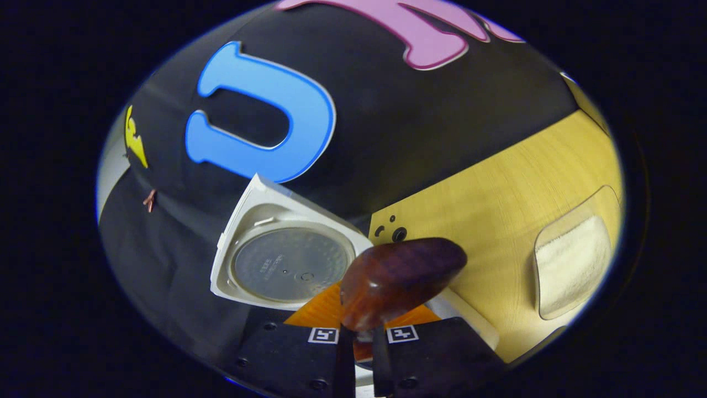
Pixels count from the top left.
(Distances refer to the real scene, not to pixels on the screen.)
Quick check: how far is the point at (479, 234) from the point at (373, 88)? Answer: 14.7 inches
Is distance camera to the point at (351, 173) smaller than 20 inches? True or false? Answer: True
the depth at the point at (373, 88)? Answer: 7.5 inches
Please estimate how far the point at (224, 148) lies from the point at (337, 303). Answer: 13.0 inches
Out of the point at (267, 88) and the point at (224, 148), which one is the farther away? Answer: The point at (224, 148)
Given the point at (479, 234) and the point at (334, 128), return the one closer to the camera. Answer: The point at (334, 128)
The point at (337, 303) is less than 7 inches from camera, true? True or false? Answer: True
